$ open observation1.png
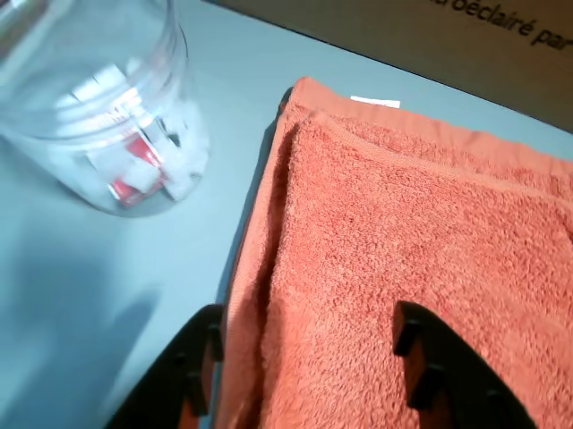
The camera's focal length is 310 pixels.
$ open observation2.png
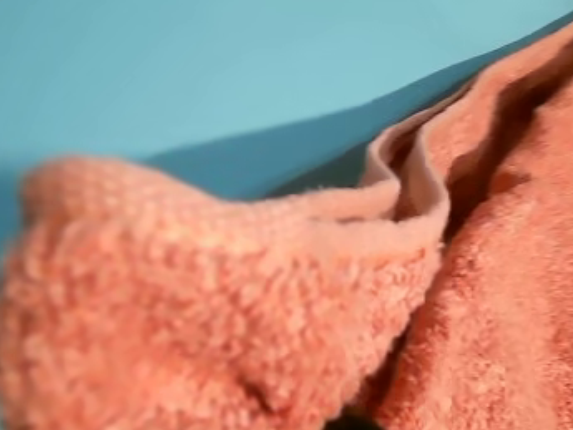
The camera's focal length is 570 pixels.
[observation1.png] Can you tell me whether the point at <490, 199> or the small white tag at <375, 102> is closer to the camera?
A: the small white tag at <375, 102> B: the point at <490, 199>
B

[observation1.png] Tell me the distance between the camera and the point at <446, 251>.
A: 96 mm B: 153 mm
B

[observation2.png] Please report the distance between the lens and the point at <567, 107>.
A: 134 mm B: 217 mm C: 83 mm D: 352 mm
B

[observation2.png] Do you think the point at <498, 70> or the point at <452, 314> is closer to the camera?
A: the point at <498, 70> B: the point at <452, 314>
B

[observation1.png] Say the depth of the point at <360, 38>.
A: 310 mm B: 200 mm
B

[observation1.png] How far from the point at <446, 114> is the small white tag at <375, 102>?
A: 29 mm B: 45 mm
B

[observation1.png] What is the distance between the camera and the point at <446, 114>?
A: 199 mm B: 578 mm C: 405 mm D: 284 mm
A

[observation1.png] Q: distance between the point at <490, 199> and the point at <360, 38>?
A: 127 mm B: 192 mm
A

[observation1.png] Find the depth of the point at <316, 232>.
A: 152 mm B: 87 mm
A

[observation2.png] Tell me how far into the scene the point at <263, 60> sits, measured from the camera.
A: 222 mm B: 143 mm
A

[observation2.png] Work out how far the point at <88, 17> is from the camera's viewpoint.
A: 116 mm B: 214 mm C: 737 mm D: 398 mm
B

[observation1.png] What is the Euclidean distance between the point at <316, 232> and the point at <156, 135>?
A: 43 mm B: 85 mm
B

